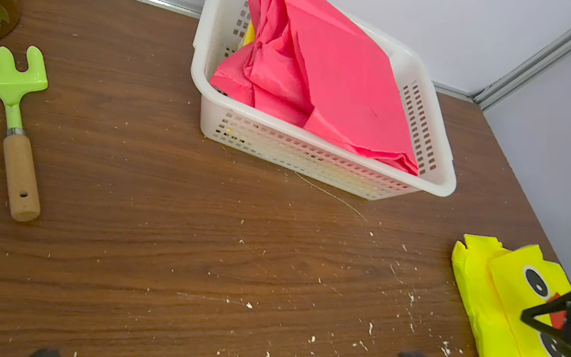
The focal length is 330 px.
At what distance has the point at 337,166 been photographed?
43.2 centimetres

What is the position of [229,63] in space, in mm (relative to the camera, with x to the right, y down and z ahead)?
(-68, -127, 381)

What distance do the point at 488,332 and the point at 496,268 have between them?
0.333 feet

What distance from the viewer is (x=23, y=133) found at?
290 millimetres

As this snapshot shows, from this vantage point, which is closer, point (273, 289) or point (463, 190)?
point (273, 289)

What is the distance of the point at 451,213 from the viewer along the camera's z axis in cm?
61.5

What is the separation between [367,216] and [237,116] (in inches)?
9.88

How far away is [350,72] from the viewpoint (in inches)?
17.20

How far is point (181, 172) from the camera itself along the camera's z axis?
0.384 m

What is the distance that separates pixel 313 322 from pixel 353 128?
20.8cm

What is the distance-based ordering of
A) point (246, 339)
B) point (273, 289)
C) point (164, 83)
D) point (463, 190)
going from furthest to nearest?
point (463, 190) > point (164, 83) > point (273, 289) > point (246, 339)

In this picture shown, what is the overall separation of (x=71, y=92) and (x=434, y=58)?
0.721 m

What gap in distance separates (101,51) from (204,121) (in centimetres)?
16.7

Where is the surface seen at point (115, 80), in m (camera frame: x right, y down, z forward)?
(-0.217, -0.116, 0.389)

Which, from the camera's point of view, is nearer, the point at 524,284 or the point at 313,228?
the point at 313,228

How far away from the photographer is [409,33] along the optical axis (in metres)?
0.697

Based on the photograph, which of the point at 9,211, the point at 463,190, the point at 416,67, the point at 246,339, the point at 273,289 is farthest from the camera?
the point at 463,190

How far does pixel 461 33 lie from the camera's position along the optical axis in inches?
28.66

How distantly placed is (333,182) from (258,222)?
0.130 meters

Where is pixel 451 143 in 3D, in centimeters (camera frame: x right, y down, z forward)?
(31.7, -6.6, 72.1)

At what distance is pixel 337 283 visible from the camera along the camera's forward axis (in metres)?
0.432

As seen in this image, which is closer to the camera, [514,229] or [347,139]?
[347,139]

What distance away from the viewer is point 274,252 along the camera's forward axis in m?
0.403
